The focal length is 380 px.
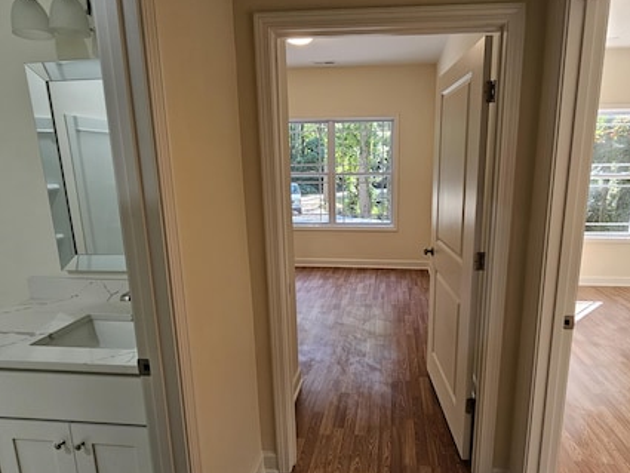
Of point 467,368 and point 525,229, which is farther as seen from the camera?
point 467,368

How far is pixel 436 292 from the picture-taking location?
2.42 meters

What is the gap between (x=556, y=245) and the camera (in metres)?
1.31

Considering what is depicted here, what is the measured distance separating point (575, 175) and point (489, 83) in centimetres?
54

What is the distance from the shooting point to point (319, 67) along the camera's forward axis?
5082mm

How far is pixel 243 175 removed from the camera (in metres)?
1.74

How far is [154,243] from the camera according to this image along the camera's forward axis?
3.79 ft

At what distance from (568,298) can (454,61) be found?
1574mm

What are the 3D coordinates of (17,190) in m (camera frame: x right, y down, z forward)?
(-1.41, -0.22, 1.99)

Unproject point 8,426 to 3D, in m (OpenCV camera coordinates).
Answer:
(-1.04, 0.65, 1.46)

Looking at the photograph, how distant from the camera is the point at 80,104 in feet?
6.05

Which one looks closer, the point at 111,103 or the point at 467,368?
the point at 111,103

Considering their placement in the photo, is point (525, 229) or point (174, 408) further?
point (525, 229)

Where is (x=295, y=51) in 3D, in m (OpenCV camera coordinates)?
(-0.18, -2.06, 4.23)

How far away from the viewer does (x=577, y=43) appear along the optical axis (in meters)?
1.18

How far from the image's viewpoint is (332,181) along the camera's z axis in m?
5.46

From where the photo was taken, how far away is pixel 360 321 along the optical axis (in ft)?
12.3

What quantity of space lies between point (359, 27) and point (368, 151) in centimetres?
383

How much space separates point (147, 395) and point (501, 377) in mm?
1429

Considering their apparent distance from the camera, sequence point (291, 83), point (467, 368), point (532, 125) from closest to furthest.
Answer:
point (532, 125) → point (467, 368) → point (291, 83)

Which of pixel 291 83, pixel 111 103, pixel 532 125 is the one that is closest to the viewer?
pixel 111 103

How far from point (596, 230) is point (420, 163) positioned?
7.82ft

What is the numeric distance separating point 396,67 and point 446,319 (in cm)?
385
